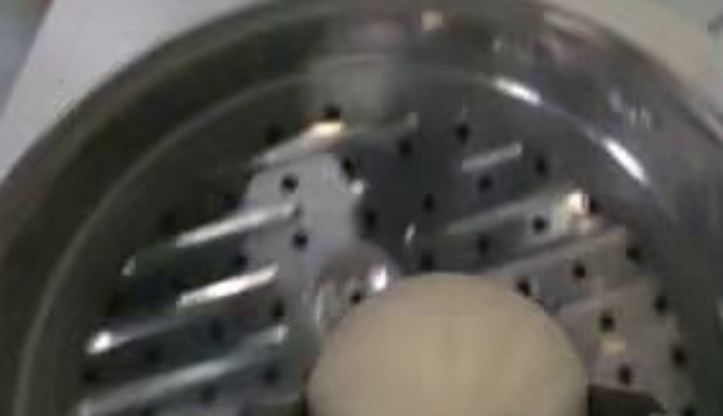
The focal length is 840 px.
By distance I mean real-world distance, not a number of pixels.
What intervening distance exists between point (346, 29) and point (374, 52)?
1.7 cm

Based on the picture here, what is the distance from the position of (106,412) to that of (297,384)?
0.074 metres

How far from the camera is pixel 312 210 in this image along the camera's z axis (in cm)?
34.7

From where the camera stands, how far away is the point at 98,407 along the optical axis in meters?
0.330

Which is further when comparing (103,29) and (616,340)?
(103,29)

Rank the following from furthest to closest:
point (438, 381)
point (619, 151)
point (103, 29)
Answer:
point (103, 29)
point (619, 151)
point (438, 381)

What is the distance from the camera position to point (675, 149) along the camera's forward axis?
30.0 centimetres

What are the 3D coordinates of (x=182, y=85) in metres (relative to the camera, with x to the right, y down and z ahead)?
(-0.063, -0.044, 0.309)

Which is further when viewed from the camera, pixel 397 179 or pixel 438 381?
pixel 397 179

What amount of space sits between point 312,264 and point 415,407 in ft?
0.421

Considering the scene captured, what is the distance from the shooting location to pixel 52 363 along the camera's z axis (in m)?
0.324

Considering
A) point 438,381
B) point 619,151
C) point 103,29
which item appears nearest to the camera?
point 438,381

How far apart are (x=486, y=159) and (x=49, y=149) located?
0.169 metres

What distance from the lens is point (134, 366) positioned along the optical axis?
0.334 m

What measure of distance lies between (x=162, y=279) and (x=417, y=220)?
0.105 metres

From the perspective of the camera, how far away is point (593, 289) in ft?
1.125

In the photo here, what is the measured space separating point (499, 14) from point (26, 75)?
0.317 metres

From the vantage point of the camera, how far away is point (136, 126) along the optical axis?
0.310 metres

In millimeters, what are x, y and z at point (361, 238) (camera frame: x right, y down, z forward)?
(1, 13, 346)

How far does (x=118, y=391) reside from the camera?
1.089ft

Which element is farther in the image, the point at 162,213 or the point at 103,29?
the point at 103,29

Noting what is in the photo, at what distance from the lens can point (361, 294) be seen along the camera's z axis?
34.1 cm

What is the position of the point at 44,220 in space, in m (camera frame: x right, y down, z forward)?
(-0.109, 0.005, 0.300)
